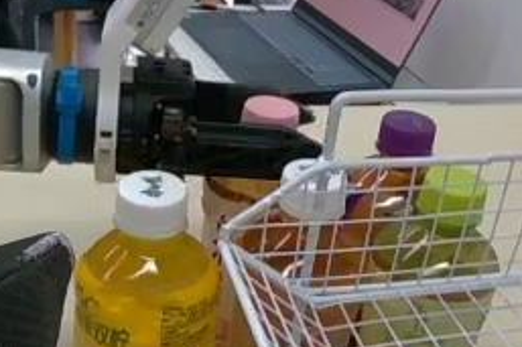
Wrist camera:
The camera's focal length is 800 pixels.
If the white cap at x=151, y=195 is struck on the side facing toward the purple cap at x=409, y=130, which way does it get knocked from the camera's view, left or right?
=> Left.
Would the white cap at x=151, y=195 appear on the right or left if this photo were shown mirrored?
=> Right.
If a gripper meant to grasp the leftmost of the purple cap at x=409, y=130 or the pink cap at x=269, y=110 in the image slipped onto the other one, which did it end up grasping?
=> The purple cap.
